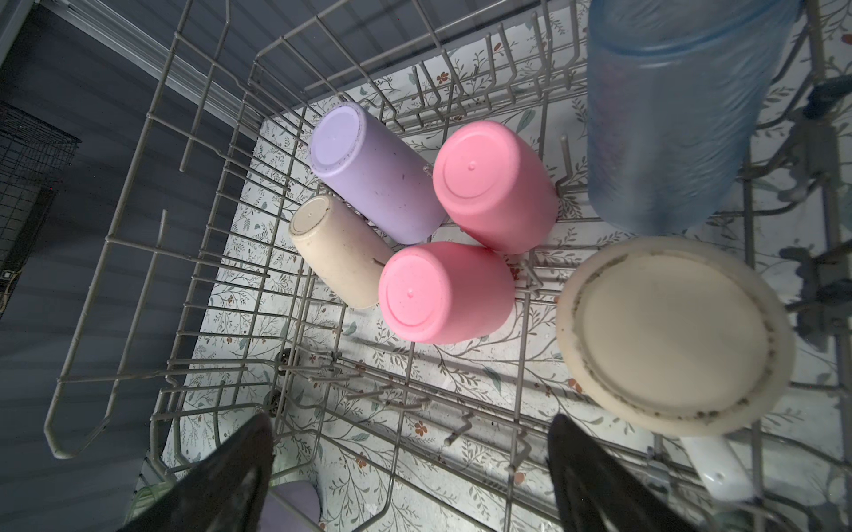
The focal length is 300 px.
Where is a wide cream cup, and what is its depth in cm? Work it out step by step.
Position in the image: (673, 337)
Edge pixels: (628, 422), (722, 252)
Apparent size = √((722 - 628)² + (422 - 252)²) = 194 px
Actual size ≈ 7.9 cm
Depth = focal length · actual size / apparent size = 300 · 7.9 / 194 = 12.2 cm
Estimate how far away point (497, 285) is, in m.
0.23
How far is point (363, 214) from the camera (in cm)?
28.3
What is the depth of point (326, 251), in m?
0.27
